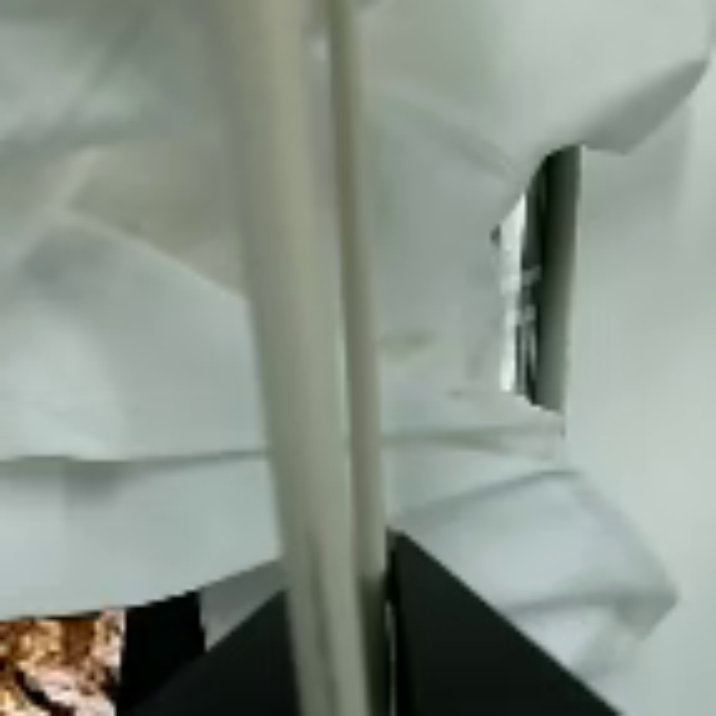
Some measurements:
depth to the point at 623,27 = 28 cm
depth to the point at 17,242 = 25 cm
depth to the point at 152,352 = 25 cm
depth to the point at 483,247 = 27 cm
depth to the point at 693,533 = 33 cm
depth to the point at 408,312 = 26 cm
